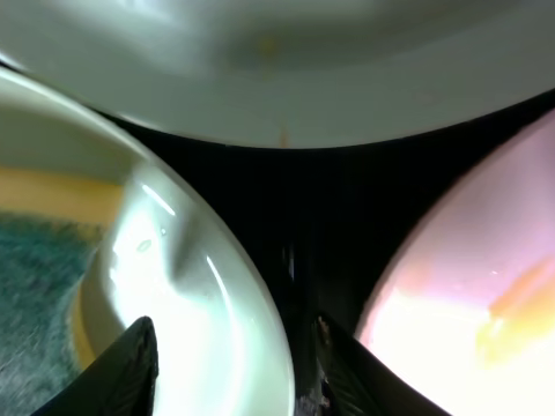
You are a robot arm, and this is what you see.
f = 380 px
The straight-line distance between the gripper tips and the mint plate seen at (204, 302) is 1.8 cm.
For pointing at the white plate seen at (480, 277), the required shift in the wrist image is up.
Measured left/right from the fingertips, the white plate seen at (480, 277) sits 6.6 cm to the right.
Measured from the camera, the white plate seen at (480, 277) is 9.5 cm away.
